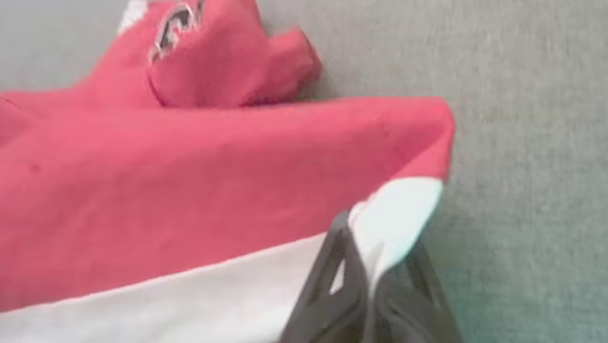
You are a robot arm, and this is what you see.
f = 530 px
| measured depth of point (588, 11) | 164 millimetres |
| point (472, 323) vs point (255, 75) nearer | point (472, 323) |
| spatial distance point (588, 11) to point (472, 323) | 111 millimetres |
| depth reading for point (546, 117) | 149 millimetres |
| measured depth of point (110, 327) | 138 millimetres |
